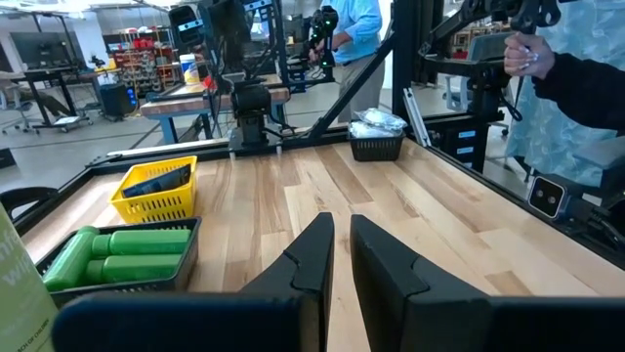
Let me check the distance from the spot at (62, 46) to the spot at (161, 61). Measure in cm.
Estimated: 123.6 centimeters.

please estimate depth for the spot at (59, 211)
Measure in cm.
It's 55.1 centimeters away.

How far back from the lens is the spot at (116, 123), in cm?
Its depth is about 480.9 centimeters.

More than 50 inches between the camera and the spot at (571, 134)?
yep

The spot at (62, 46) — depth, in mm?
I'd say 4187 millimeters.

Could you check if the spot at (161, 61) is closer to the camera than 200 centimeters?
nope

